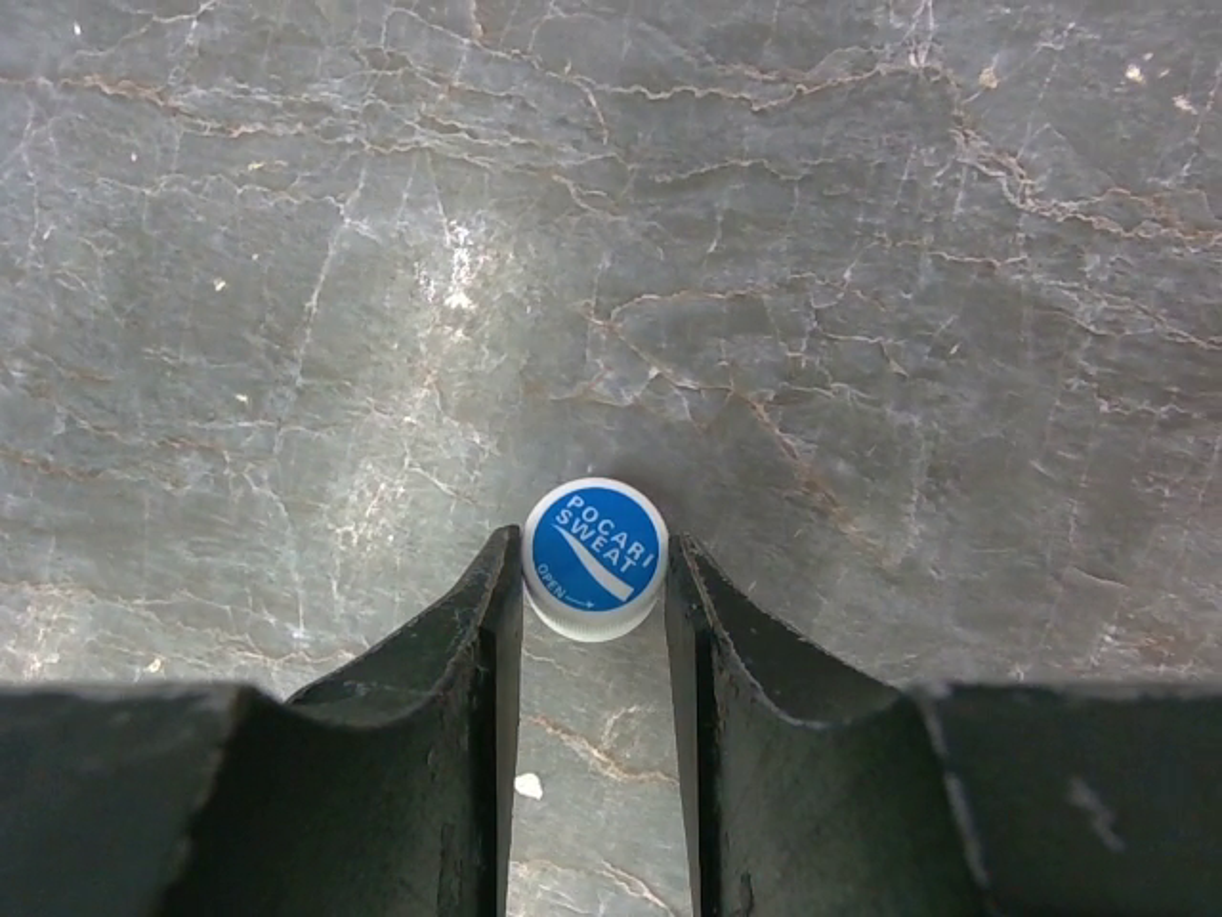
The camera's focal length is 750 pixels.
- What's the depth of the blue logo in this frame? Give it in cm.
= 14.4
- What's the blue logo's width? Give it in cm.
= 2.4
